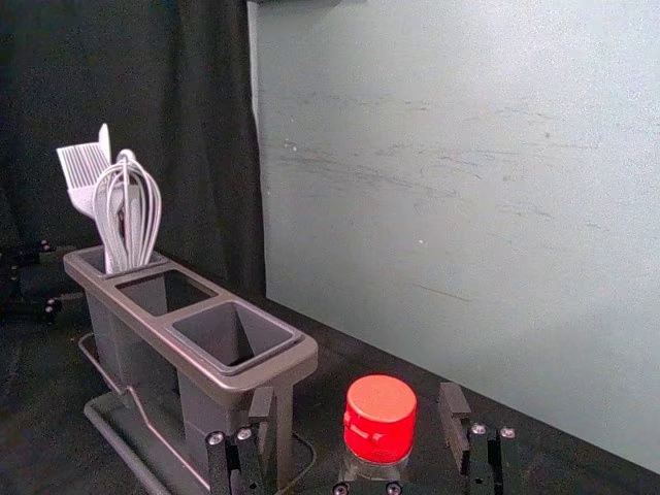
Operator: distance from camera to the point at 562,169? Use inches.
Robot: 23.2in
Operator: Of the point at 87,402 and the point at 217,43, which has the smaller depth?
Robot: the point at 87,402
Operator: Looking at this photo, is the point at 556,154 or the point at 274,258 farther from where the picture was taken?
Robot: the point at 274,258
